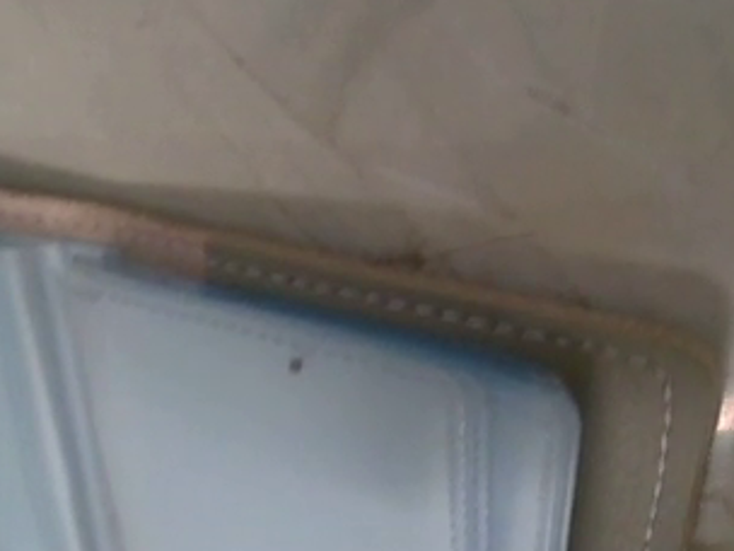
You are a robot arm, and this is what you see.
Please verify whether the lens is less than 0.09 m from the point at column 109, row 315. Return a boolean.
false
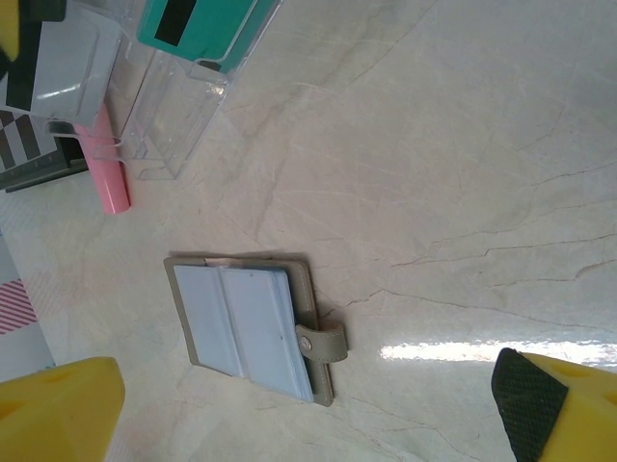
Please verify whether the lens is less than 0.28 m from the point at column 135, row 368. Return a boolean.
false
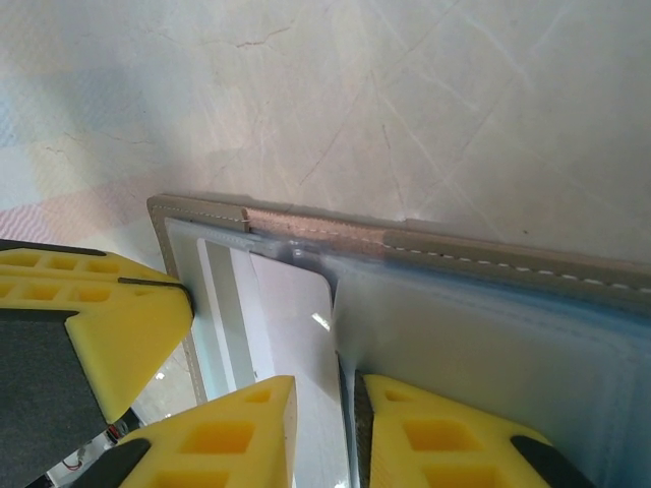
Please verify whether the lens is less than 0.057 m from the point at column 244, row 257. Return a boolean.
false
